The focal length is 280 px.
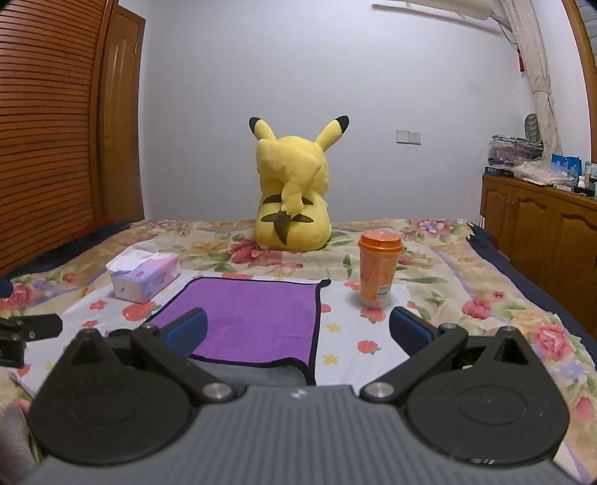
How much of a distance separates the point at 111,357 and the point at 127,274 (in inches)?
19.95

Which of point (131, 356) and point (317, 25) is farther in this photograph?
point (317, 25)

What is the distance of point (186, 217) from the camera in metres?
1.938

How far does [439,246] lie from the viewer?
859 millimetres

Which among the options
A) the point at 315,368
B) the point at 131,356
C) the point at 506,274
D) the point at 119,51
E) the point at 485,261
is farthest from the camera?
the point at 119,51

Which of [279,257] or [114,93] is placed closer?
[279,257]

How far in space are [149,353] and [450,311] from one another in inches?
21.56

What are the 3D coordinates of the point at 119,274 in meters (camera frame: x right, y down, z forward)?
(-0.368, 0.061, 0.471)

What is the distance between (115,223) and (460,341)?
1182 mm

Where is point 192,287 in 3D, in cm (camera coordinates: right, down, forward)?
(-23.0, 9.1, 55.2)

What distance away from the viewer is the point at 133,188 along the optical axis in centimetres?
176.7

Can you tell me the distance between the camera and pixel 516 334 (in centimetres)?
7.1

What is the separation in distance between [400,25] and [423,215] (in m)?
1.367

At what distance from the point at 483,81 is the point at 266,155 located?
1.765 m

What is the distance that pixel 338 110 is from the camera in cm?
160.7

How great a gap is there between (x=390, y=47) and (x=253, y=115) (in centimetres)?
104.2

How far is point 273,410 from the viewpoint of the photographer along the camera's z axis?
0.049m

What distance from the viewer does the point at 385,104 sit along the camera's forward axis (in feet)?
5.098

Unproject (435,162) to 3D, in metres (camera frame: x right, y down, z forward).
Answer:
(0.900, -0.553, 1.628)

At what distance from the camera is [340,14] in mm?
1371

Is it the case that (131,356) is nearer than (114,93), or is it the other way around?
(131,356)

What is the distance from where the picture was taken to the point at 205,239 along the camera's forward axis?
0.959m

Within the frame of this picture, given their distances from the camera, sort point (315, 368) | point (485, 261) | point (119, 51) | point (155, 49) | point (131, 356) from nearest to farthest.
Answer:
point (131, 356) < point (315, 368) < point (485, 261) < point (119, 51) < point (155, 49)
